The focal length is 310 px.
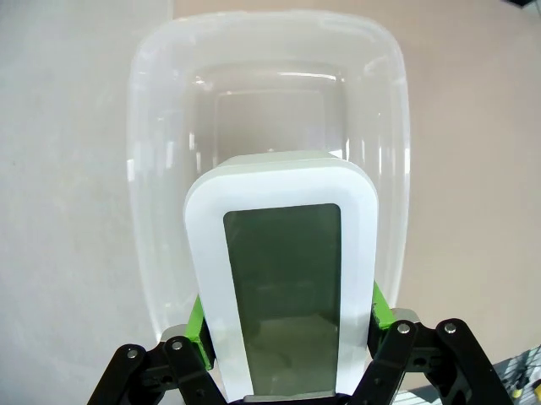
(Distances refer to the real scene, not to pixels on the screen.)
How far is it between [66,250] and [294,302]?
37.2 cm

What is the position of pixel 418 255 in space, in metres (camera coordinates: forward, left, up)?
(0.344, -0.183, -0.060)

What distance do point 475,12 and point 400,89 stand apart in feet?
0.784

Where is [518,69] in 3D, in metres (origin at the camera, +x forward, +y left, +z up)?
(0.284, -0.338, 0.186)

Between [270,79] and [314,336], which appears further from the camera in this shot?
[270,79]

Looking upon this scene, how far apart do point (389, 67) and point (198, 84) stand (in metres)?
0.191

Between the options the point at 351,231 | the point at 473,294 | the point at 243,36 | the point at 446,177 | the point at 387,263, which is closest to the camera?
the point at 351,231

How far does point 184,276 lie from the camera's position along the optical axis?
1.012 ft

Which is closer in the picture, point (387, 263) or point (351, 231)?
point (351, 231)

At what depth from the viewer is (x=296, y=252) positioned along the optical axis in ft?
0.361

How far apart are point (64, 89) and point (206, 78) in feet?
0.631

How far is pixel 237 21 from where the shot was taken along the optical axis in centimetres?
19.5

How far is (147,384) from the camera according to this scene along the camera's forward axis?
95 mm

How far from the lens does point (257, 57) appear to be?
0.265 m

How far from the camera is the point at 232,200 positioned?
103mm

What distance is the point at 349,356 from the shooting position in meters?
0.125

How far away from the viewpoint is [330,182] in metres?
0.102

